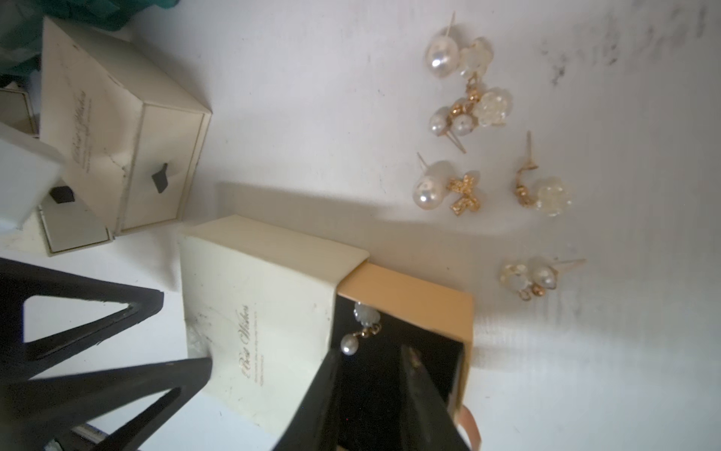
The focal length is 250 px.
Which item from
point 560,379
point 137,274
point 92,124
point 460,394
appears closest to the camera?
point 460,394

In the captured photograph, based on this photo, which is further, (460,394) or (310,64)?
(310,64)

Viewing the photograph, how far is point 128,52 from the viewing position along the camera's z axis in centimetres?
14.7

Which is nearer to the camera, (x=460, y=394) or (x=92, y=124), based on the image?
(x=460, y=394)

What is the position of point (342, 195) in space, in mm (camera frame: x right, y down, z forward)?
(-10, -13, 126)

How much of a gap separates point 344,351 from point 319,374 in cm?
2.1

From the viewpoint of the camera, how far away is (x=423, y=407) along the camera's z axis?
0.222 ft

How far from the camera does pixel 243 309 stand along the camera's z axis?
0.393 feet

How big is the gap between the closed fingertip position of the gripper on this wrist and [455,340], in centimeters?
3.5

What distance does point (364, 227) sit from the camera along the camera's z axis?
0.413 ft

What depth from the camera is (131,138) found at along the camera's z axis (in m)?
0.123

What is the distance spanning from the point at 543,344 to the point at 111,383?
0.180 meters

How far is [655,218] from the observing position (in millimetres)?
88

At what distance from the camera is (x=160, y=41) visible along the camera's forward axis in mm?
150

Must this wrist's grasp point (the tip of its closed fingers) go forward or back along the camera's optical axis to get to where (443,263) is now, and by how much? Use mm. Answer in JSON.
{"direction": "forward", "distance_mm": 21}

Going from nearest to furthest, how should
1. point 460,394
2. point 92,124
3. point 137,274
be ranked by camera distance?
1. point 460,394
2. point 92,124
3. point 137,274

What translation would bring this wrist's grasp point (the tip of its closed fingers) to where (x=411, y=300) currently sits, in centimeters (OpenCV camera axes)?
(1.9, -2.2, 0.4)

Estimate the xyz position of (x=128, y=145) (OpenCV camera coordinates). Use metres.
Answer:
(-0.116, -0.036, 0.125)

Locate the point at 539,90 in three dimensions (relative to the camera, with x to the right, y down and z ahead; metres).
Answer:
(0.065, -0.045, 0.092)

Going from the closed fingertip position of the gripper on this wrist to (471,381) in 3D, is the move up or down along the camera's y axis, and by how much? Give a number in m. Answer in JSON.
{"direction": "down", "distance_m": 0.021}

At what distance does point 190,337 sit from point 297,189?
99 mm

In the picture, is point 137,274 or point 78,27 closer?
point 78,27

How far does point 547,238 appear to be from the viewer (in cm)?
10.0

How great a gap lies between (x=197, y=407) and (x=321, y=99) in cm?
25.1

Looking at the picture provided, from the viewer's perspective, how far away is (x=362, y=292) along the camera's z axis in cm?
10.0

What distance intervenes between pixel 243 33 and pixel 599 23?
14.8 centimetres

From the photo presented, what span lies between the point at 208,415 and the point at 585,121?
0.988 ft
